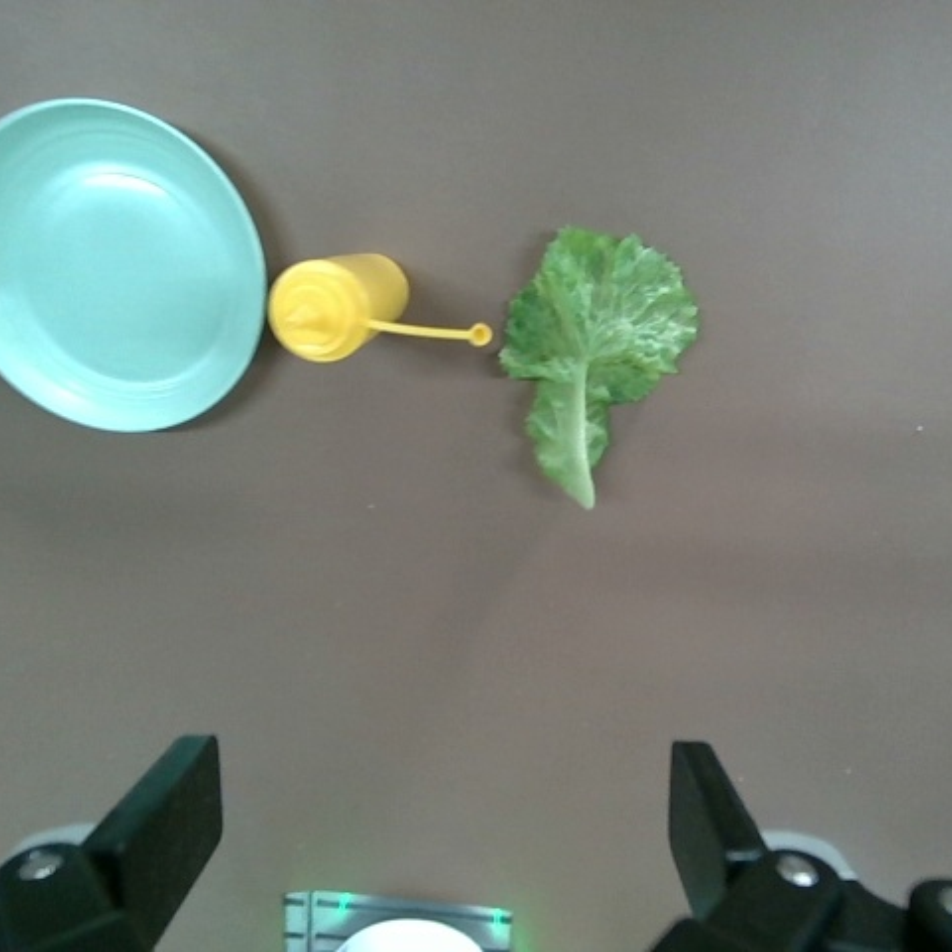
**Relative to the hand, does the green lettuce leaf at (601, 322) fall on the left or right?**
That's right.

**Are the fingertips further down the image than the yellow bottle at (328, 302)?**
Yes.

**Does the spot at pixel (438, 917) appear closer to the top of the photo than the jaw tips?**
No.

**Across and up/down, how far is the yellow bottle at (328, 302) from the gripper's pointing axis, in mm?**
Shift 67 millimeters to the left and 118 millimeters up.

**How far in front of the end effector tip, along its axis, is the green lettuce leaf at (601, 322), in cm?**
Around 33.3 centimeters forward.

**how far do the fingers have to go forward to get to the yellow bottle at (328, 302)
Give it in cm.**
Looks like 20.3 centimeters.

